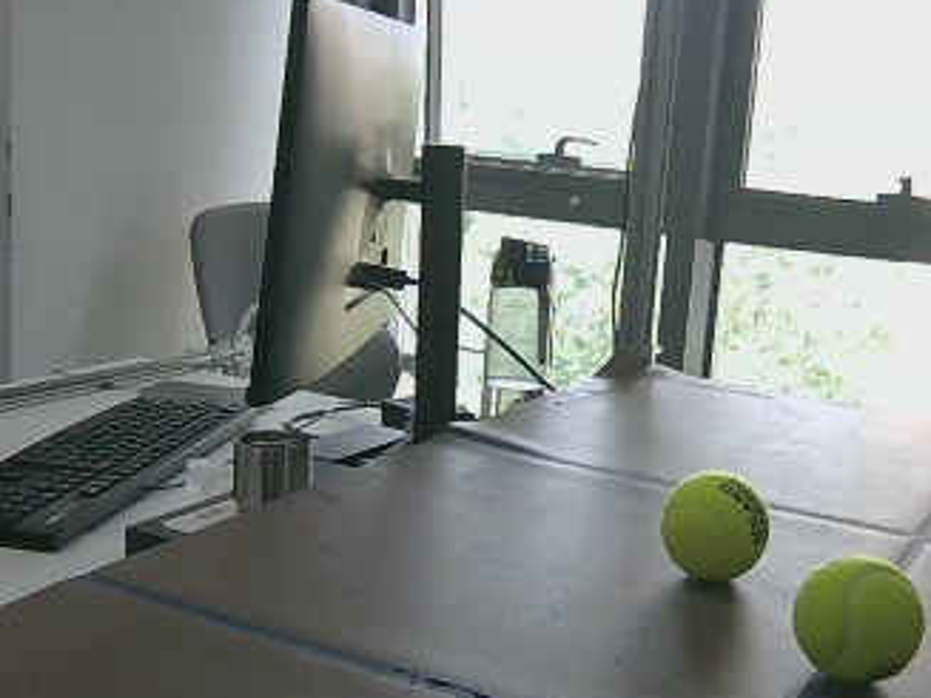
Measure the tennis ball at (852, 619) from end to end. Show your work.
True size ≈ 6.7 cm
Endpoints: (792, 619), (923, 619)
Apparent size = 923 − 792 = 131 px
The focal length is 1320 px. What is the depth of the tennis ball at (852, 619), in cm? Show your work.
Distance from the camera = focal length × true size ÷ apparent size = 1320 × 6.7 ÷ 131 = 67.5 cm
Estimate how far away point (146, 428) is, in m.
1.37
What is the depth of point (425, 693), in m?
0.65
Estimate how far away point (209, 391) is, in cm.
156.9
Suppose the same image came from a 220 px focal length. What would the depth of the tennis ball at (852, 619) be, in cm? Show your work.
Distance from the camera = focal length × true size ÷ apparent size = 220 × 6.7 ÷ 131 = 11.3 cm
